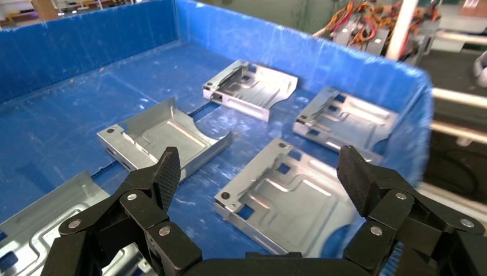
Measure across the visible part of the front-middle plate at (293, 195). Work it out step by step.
Real size ≈ 10.2 cm
Edge pixels: (248, 163), (326, 239)
Size in pixels = sqrt((326 - 248)^2 + (239 - 163)^2) = 109 px
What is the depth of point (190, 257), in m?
0.073
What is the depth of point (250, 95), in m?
0.402
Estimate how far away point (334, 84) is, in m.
0.397
